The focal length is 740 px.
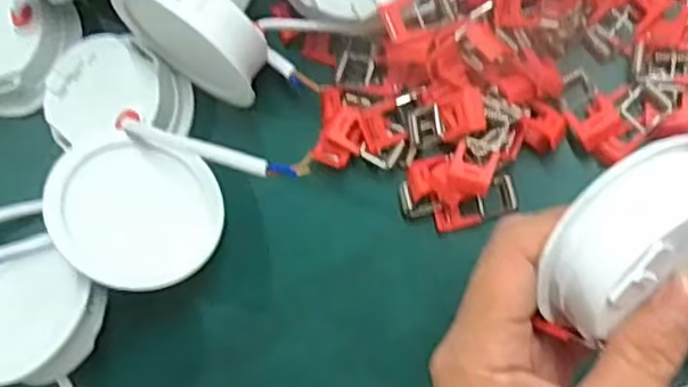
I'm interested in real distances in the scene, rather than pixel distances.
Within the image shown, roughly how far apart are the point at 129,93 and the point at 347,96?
102 millimetres

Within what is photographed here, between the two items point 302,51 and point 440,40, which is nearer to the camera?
point 440,40

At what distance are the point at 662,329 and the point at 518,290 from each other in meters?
0.042

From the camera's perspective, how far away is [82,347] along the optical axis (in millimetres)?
334

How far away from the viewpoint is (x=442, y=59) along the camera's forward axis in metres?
0.317

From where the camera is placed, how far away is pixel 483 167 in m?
0.303

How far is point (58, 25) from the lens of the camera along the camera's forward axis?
15.07 inches

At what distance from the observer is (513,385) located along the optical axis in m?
0.206

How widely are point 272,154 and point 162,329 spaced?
9.9 cm

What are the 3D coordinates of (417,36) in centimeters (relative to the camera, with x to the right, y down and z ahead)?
(3.2, -6.7, 32.0)

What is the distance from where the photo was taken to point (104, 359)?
1.188ft

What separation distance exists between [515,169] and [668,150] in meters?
0.118

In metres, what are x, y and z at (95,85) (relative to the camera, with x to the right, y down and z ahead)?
(-0.116, -0.050, 0.361)

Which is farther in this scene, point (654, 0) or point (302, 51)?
point (302, 51)

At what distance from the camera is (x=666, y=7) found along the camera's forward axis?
12.05 inches

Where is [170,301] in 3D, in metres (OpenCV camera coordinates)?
(-0.082, 0.052, 0.355)

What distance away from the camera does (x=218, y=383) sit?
345 mm

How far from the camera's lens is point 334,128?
0.334 metres

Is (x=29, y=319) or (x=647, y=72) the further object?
(x=29, y=319)

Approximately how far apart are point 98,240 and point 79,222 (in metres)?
0.011

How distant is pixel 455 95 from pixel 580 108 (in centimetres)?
5.7
